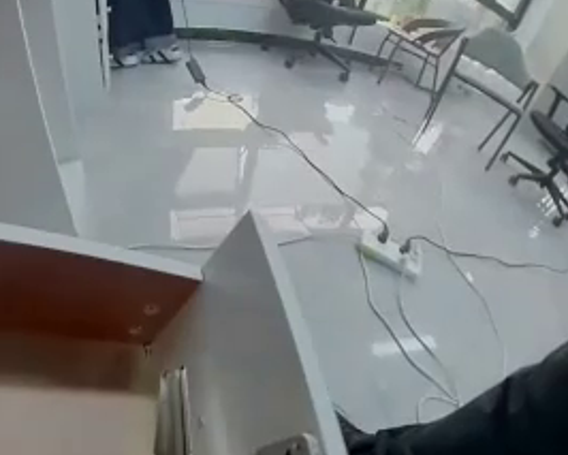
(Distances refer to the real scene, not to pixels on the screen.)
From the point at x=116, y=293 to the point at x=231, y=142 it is 1.1 metres.
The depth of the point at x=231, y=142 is 1.3 metres.
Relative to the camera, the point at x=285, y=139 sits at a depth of 1.4 metres.
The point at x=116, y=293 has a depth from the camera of 0.2 metres.
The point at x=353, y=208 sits 1.2 metres from the camera.
